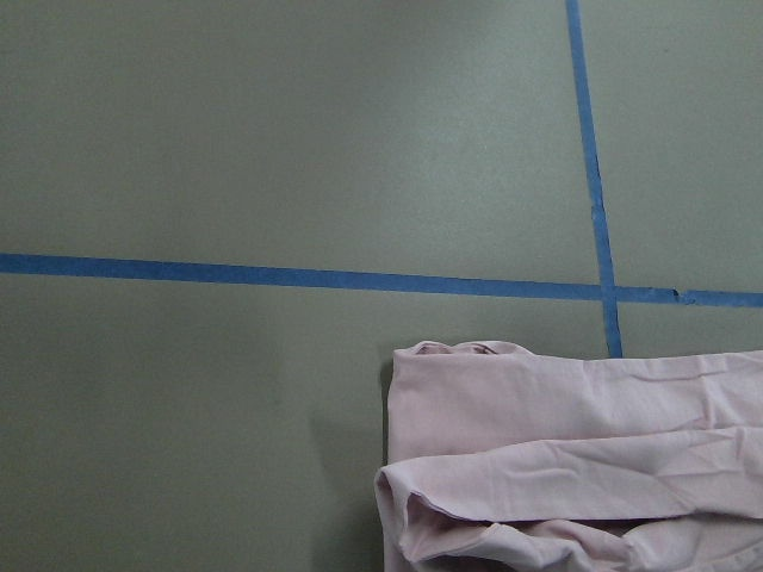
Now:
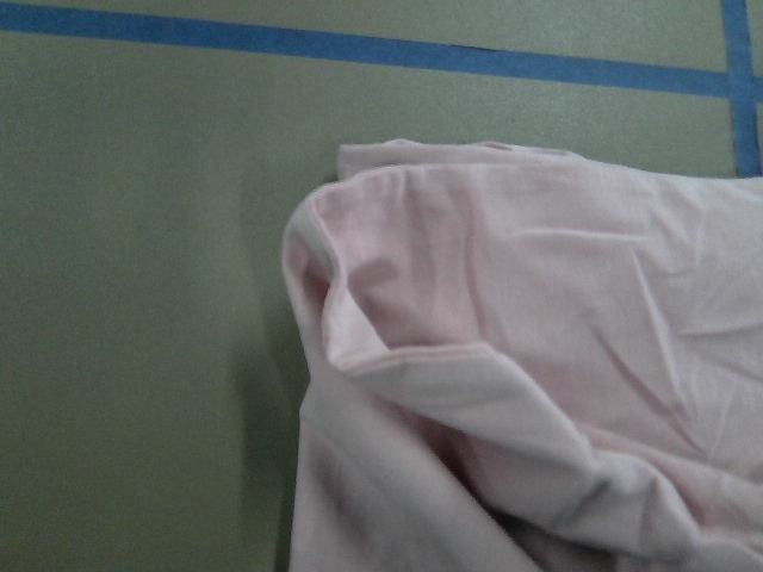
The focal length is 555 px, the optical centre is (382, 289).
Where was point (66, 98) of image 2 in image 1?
[225, 323]
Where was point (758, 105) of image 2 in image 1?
[618, 303]
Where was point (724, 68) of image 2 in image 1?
[598, 282]
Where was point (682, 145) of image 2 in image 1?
[577, 331]
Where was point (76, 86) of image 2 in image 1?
[231, 315]
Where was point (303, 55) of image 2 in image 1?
[363, 288]
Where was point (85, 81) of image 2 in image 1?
[236, 312]
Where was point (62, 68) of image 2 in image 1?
[221, 304]
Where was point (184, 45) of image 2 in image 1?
[293, 286]
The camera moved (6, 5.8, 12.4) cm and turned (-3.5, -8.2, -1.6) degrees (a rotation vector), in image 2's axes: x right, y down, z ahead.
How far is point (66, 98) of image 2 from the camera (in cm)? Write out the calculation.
Match in image 1: (225, 323)
Lens distortion: small
With the camera's turn undone = (225, 323) rotated by (3.5, 8.2, 1.6) degrees = (308, 285)
Parallax in x = 308 - 66 = 242 px
Pixels from centre = 308 - 382 = -74 px
Depth = (focal length × move right - pixels from centre × move ahead) / parallax = (555 × 6 - (-74) × 12.4) / 242 = (3330 - (-917.6)) / 242 = 4247.6 / 242 = 17.6 cm
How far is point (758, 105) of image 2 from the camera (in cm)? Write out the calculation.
Match in image 1: (618, 303)
Lens distortion: small
With the camera's turn undone = (618, 303) rotated by (3.5, 8.2, 1.6) degrees = (719, 277)
Parallax in y = 277 - 105 = 172 px
Pixels from centre = 277 - 289 = -12 px
Depth = (focal length × move down - pixels from centre × move ahead) / parallax = (555 × 5.8 - (-12) × 12.4) / 172 = (3219 - (-148.8)) / 172 = 3367.8 / 172 = 19.6 cm
